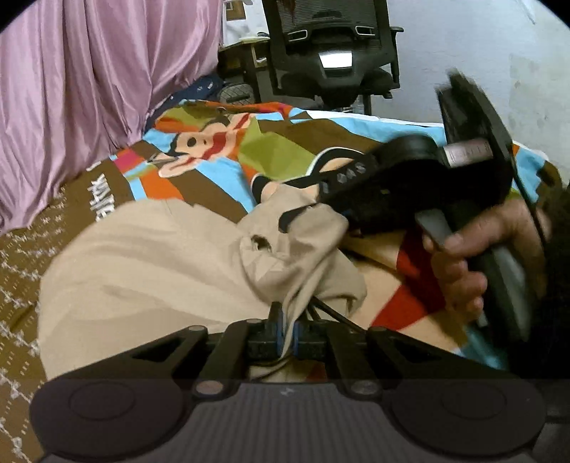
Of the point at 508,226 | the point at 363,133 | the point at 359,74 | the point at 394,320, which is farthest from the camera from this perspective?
the point at 359,74

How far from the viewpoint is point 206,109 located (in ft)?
2.541

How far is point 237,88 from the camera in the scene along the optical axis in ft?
3.372

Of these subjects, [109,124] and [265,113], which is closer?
[265,113]

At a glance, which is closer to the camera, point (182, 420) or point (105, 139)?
point (182, 420)

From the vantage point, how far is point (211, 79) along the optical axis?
41.55 inches

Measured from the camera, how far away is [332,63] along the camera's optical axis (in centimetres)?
73.9

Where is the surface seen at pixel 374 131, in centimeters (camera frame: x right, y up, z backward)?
(13.7, 18.2, -37.1)

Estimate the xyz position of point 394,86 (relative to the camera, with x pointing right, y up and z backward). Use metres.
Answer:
(0.437, 0.653, -0.862)

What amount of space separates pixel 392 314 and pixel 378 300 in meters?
0.017

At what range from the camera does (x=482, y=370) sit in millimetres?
56

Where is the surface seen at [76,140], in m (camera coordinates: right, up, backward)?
(-0.918, 0.467, -0.809)

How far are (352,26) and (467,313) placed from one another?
3.155ft

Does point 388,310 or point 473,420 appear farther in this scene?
point 388,310

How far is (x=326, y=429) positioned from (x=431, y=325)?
0.559 feet

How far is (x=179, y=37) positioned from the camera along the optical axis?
3.164ft

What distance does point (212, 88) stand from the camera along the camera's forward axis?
1.002 metres

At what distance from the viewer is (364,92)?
2.741 ft

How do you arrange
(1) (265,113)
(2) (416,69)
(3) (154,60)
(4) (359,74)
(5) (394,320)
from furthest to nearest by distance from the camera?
(2) (416,69) > (3) (154,60) > (4) (359,74) > (1) (265,113) > (5) (394,320)

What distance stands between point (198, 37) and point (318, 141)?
1.287 m

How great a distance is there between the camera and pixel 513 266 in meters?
0.123

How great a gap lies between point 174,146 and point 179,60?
0.777 meters

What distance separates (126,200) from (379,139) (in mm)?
520
